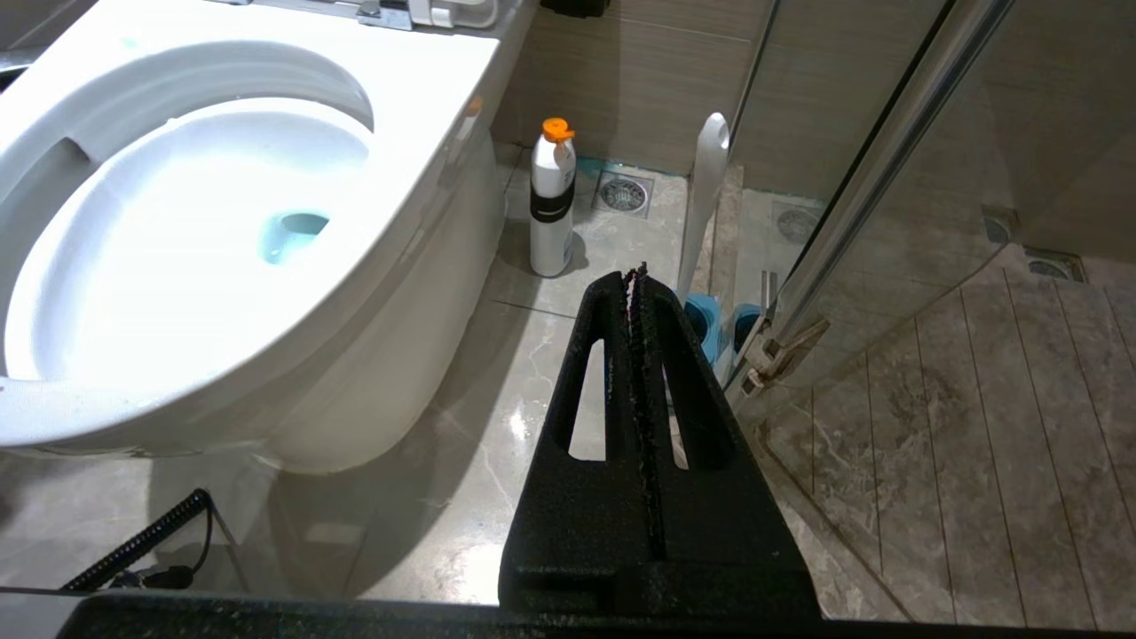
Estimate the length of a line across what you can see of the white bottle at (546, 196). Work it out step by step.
True span: about 5.8 cm
Edge pixels: (530, 196), (572, 198)
Span in pixels = sqrt((572 - 530)^2 + (198 - 196)^2) = 42 px
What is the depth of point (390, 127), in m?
0.50
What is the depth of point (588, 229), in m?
0.98
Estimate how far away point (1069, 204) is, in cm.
92.8
